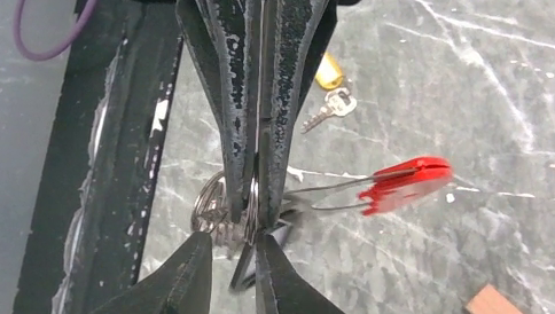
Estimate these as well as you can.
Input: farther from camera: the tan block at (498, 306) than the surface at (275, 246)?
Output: Yes.
